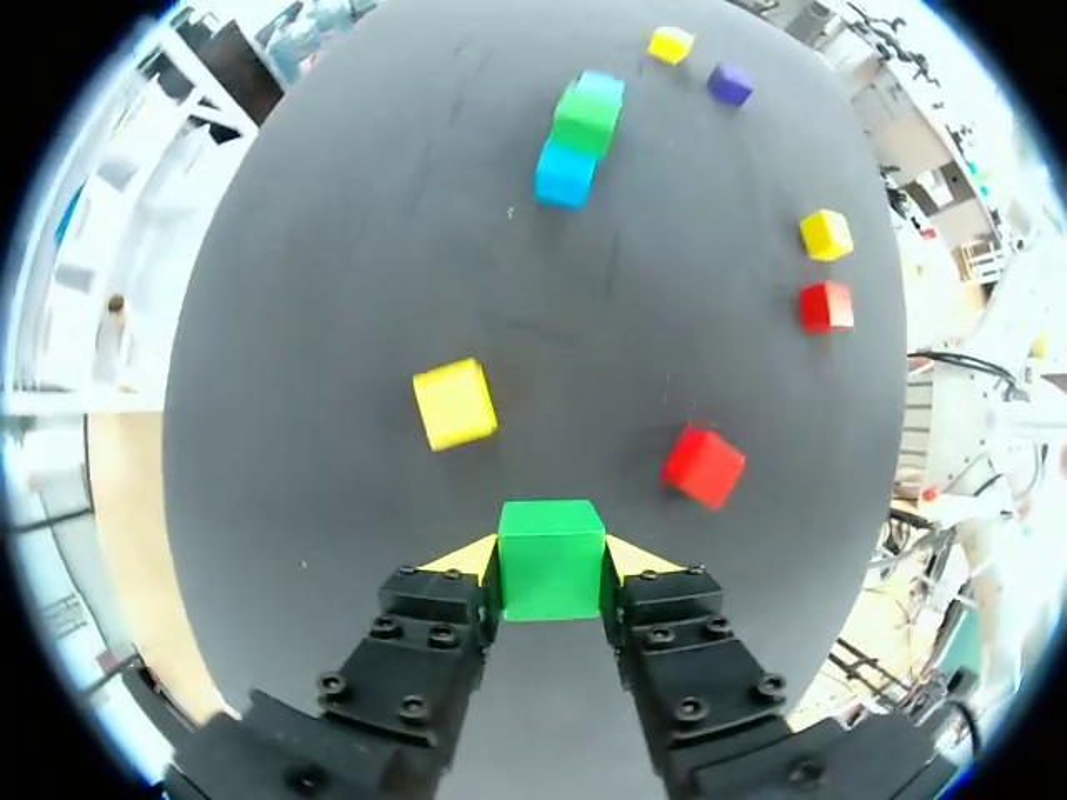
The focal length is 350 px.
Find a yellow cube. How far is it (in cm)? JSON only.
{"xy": [454, 400], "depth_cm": 15.5}
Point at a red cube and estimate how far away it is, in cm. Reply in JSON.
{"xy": [702, 467], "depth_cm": 16.4}
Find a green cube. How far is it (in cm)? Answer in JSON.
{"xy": [551, 540], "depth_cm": 9.8}
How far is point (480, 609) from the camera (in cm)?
7.8
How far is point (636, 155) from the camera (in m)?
0.19
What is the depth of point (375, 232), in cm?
17.8
